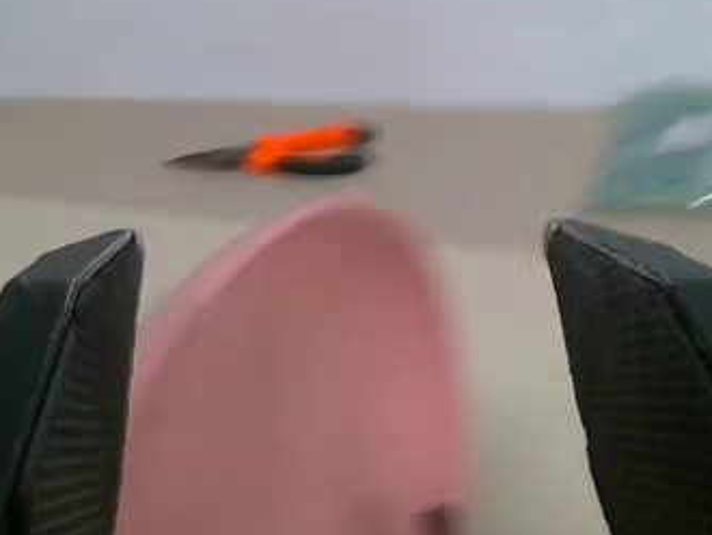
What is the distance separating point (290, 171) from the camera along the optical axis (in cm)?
65.1

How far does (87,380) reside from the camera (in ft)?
0.241

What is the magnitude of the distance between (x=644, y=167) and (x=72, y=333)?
0.527m

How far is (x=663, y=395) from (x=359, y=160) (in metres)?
0.576

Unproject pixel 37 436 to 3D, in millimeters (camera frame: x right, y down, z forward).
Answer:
(-24, 13, 62)

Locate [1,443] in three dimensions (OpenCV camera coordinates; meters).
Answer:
(-0.026, 0.013, 0.060)

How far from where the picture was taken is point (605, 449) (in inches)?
3.57

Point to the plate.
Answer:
(294, 467)

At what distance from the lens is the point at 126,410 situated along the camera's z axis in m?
0.089

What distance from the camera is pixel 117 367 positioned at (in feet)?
0.279

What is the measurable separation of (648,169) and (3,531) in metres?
0.537

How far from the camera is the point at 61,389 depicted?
6.7 centimetres

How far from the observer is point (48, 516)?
0.063 meters

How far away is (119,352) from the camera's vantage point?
8.6 centimetres
